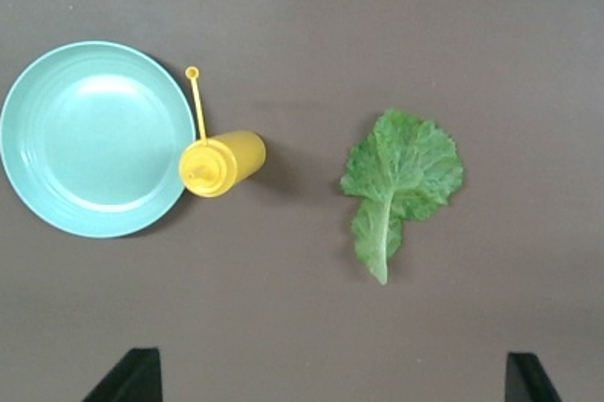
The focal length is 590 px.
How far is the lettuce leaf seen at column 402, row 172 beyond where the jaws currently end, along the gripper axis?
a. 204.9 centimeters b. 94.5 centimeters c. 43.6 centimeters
c.
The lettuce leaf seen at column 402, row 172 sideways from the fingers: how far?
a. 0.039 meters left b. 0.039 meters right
b.
